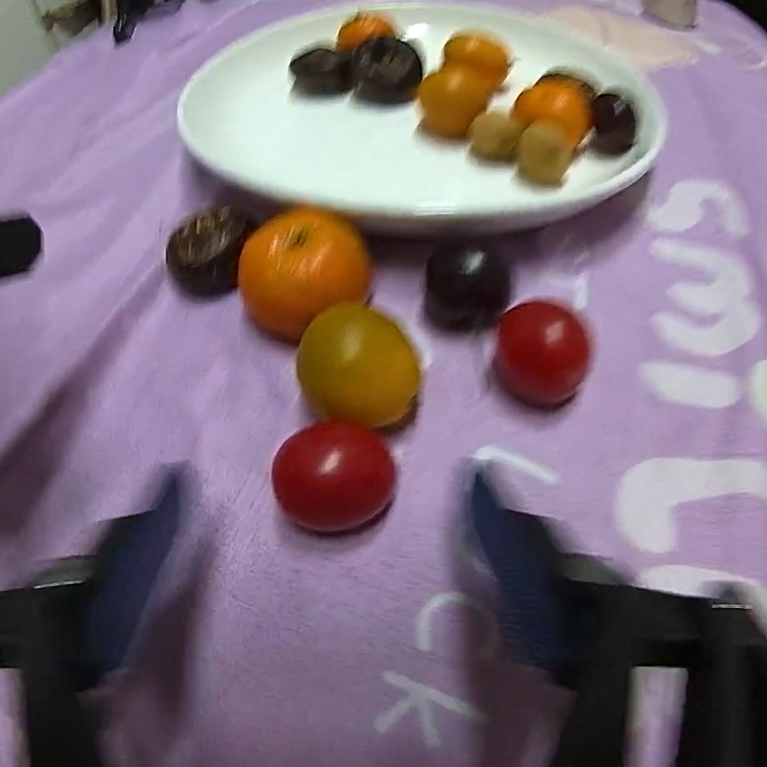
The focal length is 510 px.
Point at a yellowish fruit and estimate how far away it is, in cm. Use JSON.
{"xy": [358, 366], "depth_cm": 13.7}
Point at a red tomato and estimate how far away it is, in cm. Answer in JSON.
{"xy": [333, 477], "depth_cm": 12.3}
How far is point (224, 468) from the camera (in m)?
0.15
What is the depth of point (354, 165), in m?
0.23
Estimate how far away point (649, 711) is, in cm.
8.4
